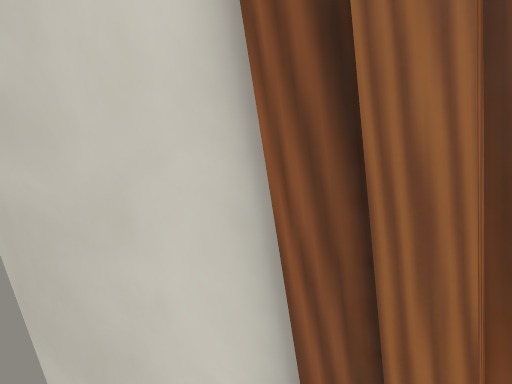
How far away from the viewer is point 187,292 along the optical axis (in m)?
0.73

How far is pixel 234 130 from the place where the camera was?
0.57m

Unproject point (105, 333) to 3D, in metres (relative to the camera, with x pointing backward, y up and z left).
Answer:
(-0.926, -0.308, 0.328)

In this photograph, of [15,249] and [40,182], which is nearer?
[40,182]

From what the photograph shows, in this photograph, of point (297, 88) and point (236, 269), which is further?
point (236, 269)

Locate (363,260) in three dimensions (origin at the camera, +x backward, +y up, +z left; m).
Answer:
(-0.395, -0.064, -0.100)

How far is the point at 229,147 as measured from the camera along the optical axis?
584mm

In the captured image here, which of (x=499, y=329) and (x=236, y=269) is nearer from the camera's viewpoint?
(x=499, y=329)

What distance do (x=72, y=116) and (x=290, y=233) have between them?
502 millimetres

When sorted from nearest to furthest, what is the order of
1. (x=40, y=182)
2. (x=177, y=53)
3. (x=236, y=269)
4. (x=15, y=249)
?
(x=177, y=53) → (x=236, y=269) → (x=40, y=182) → (x=15, y=249)

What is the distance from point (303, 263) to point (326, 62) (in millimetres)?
197

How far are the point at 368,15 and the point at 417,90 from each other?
2.21 inches

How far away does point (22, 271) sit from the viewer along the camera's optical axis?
1.04m

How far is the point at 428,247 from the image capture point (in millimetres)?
295

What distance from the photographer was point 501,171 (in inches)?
12.22

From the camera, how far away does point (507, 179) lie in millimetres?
310

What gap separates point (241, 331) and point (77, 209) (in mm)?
399

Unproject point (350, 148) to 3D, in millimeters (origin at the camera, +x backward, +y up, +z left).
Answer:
(-365, 37, -81)

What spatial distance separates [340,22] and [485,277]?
0.23 metres

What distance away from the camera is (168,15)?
564 mm

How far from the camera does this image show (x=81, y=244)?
859 mm

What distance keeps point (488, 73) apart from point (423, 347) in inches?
8.08

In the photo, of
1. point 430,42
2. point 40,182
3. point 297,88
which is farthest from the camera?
point 40,182
